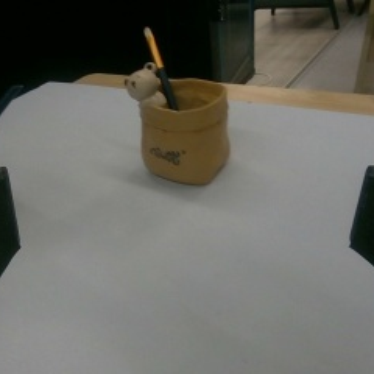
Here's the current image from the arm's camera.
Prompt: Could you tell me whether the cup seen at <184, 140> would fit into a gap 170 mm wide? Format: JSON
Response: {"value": true}

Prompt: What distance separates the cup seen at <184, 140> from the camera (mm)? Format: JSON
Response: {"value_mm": 286}

